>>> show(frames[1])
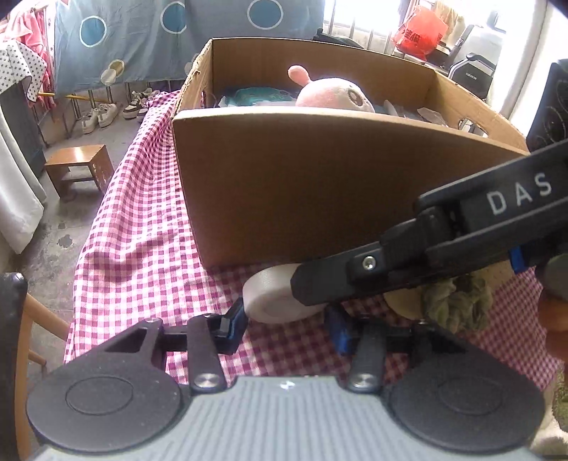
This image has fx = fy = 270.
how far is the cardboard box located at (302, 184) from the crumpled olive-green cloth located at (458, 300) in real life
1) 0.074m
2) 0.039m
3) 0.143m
3
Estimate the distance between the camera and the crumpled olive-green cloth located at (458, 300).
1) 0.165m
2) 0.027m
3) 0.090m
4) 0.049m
1
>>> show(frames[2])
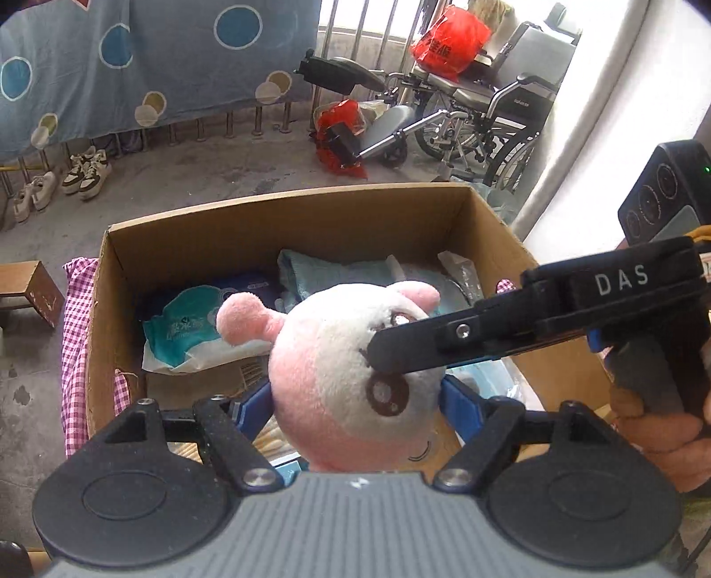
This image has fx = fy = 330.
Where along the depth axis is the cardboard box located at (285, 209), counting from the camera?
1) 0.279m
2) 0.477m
1
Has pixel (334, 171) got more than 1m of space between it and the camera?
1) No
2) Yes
2
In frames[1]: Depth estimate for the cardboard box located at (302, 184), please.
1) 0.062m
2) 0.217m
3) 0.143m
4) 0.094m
3
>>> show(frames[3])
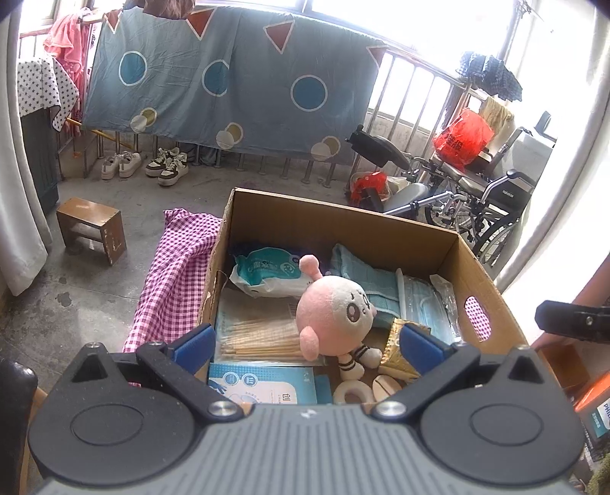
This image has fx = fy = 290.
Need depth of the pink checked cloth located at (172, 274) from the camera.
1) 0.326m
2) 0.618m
1
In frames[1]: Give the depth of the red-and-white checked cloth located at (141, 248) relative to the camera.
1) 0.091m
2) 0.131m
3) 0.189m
3
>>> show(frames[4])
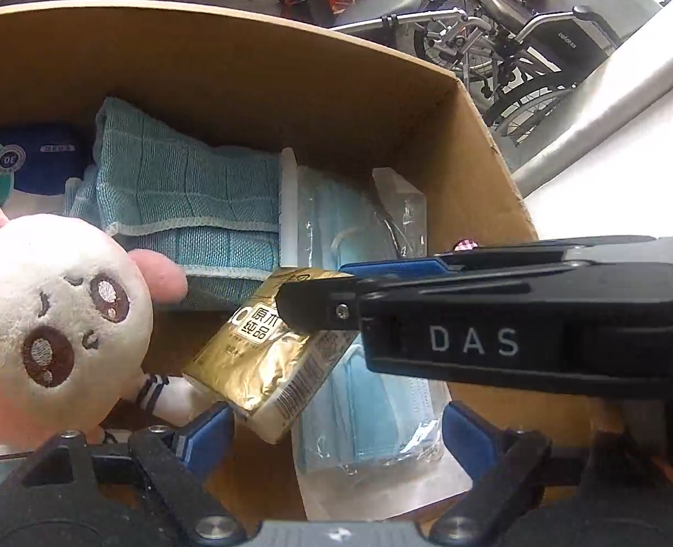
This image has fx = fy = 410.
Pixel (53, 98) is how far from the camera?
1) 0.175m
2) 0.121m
1
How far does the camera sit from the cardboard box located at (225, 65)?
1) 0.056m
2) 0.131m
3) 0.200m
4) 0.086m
3
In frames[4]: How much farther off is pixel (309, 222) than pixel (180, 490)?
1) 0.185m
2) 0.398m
1
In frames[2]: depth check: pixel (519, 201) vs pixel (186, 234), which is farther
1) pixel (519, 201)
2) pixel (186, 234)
1
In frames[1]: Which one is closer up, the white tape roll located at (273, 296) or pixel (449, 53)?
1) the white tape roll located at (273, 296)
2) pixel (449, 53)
1
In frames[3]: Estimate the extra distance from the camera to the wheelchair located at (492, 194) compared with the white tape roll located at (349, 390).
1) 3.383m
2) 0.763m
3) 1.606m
2
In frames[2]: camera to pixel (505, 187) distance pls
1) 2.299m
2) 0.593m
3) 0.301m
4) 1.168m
4
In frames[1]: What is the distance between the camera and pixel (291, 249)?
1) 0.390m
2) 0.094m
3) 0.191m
3
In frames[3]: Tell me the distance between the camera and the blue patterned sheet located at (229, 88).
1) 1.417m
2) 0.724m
1
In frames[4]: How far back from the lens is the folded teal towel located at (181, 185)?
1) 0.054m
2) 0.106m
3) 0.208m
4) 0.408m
3
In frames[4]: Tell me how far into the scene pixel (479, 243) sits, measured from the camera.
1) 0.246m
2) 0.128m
1
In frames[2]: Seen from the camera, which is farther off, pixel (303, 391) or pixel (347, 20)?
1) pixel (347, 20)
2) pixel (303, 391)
1
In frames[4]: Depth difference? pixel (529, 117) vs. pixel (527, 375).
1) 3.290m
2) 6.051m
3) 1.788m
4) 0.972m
4
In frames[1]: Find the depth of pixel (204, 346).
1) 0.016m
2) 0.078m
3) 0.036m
2
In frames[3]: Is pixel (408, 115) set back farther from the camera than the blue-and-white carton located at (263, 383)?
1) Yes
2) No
1
